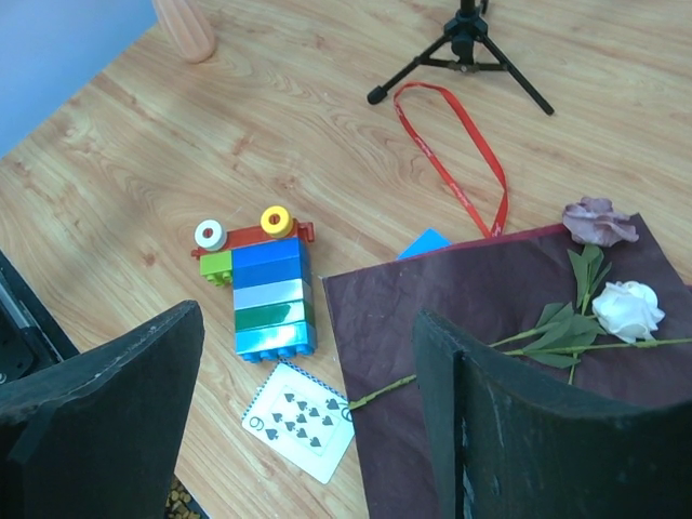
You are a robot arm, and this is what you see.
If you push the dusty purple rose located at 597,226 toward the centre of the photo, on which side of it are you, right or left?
right

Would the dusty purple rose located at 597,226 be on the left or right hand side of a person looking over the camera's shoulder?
right

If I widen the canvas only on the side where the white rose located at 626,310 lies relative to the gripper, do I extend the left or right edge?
right

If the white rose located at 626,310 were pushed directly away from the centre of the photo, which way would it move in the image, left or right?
right

